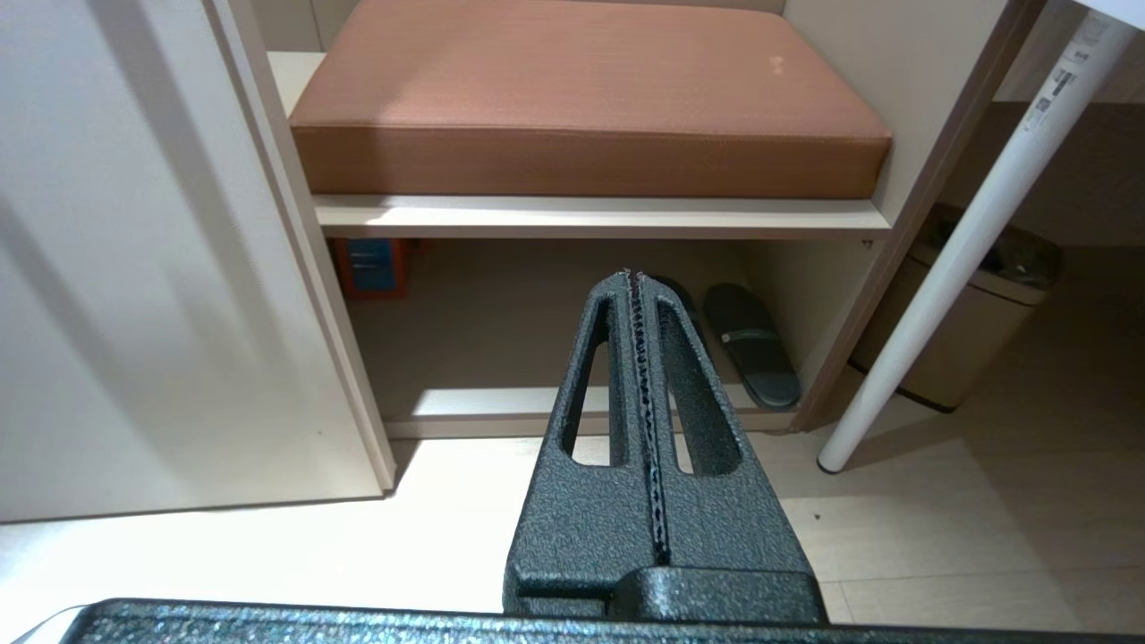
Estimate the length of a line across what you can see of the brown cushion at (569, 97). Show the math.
Physical span ≈ 68.3 cm
Edges: (302, 95), (862, 100)
Span in pixels = √((862 − 302)² + (100 − 95)²) = 560 px
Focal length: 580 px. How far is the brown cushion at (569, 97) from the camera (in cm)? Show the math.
Depth = focal length × physical span / span in pixels = 580 × 68.3 / 560 = 70.7 cm
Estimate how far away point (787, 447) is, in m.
0.966
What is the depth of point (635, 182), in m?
0.694
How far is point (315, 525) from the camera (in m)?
0.839
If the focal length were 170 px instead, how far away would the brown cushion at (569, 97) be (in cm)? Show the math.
Depth = focal length × physical span / span in pixels = 170 × 68.3 / 560 = 20.7 cm
